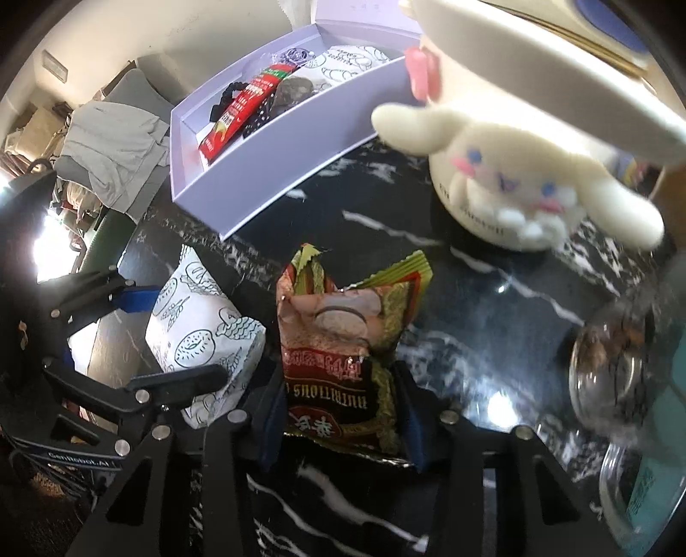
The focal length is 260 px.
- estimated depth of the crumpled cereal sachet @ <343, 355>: 9.1cm
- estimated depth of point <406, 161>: 16.7cm
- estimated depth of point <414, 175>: 16.3cm
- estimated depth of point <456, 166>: 7.3cm
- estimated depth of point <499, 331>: 12.2cm
